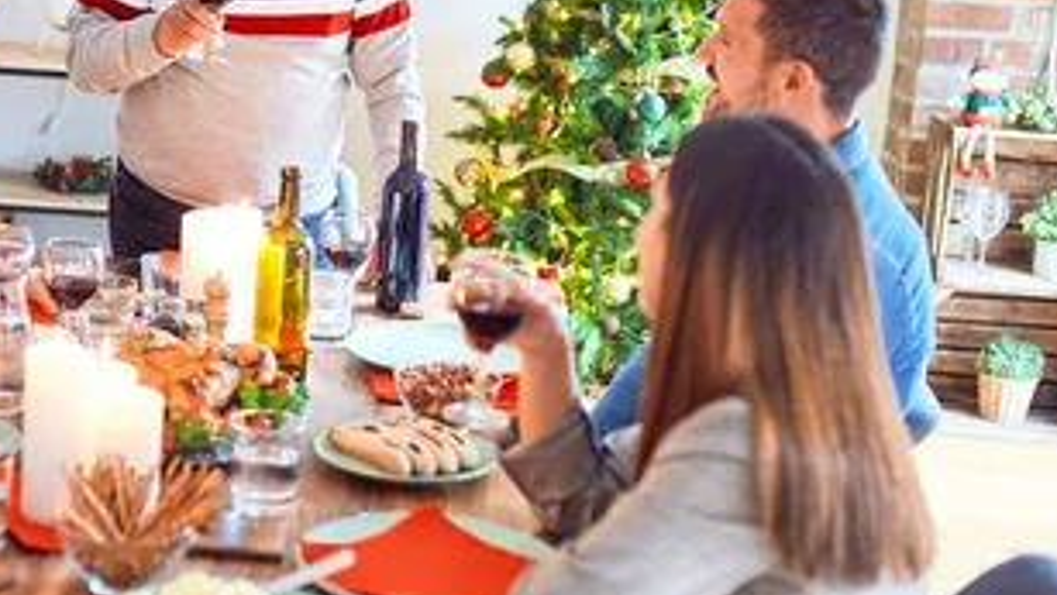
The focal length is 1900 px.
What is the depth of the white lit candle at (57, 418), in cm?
178.8
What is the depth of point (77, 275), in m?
2.311
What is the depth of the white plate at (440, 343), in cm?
246.9
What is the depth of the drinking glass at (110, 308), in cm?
227.0
